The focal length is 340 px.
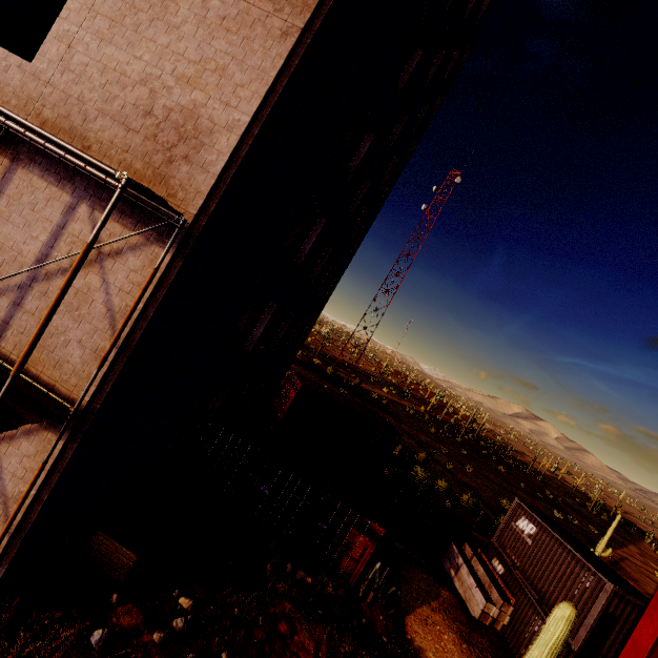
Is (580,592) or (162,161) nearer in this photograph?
(162,161)

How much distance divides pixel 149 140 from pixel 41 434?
5902mm

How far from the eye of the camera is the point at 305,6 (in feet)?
20.6

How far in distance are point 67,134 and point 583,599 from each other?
20379 mm

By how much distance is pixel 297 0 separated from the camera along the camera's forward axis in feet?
20.7

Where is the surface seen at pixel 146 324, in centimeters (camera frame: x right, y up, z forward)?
(-346, 9, 640)

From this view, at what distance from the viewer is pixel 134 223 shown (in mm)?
6360

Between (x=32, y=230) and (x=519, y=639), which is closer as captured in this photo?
(x=32, y=230)

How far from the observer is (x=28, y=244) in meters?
6.51

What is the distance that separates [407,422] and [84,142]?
7714cm

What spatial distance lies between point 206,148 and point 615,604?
60.3 ft

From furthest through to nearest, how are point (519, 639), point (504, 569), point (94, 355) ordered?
1. point (504, 569)
2. point (519, 639)
3. point (94, 355)

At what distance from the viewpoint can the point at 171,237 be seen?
628 centimetres

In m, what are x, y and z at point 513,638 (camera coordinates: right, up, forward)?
(7.43, -12.46, 13.46)

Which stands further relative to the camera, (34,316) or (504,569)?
(504,569)

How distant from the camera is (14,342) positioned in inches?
254

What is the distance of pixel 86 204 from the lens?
6.45 metres

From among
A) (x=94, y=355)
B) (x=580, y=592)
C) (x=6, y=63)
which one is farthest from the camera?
(x=580, y=592)

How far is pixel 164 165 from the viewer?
6.37 metres

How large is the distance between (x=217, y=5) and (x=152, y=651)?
13217 mm

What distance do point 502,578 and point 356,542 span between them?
8.84 metres

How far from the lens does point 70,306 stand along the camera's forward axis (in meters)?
6.38

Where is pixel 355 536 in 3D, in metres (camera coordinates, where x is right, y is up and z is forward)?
(0.99, -7.64, 12.34)
